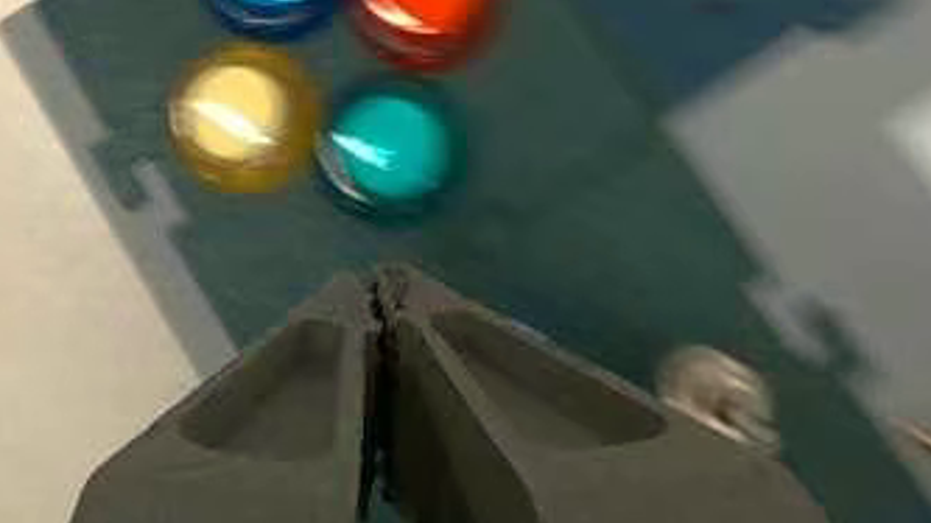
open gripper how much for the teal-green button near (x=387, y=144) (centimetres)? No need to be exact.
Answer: 3
